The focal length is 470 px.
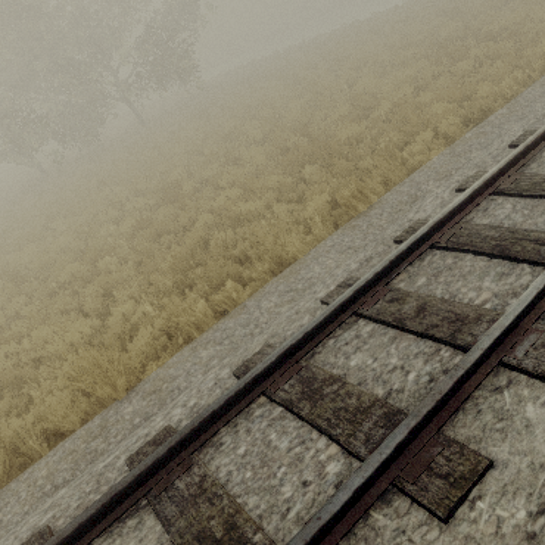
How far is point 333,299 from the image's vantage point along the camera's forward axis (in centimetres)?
493

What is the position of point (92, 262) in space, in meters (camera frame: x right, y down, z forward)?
(-4.03, -0.17, 10.89)

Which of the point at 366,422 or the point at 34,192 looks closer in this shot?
the point at 366,422

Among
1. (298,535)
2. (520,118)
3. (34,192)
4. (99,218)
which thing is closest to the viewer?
(298,535)

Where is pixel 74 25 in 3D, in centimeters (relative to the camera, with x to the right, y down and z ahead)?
(-1042, -1296, 2665)

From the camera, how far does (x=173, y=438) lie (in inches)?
150

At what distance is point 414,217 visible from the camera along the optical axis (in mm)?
5884

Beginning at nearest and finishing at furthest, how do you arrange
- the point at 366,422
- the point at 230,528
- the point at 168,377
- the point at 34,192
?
the point at 230,528, the point at 366,422, the point at 168,377, the point at 34,192

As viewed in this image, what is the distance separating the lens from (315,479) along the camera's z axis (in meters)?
3.19

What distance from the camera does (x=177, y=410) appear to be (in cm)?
452

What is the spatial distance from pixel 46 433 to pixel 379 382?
4643 mm

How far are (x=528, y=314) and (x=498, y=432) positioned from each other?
43.0 inches

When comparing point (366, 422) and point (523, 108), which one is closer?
point (366, 422)

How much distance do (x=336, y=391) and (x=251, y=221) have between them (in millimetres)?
6070

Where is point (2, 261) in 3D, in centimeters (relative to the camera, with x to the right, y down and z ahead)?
(-818, -27, 1488)

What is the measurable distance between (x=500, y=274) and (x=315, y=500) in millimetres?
2641

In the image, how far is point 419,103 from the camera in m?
10.5

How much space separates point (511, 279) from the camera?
4127 millimetres

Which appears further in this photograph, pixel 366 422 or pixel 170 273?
pixel 170 273

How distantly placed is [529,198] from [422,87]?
801cm

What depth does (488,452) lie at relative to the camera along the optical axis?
282cm

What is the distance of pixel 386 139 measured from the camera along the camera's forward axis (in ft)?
32.6

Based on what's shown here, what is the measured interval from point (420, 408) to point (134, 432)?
117 inches
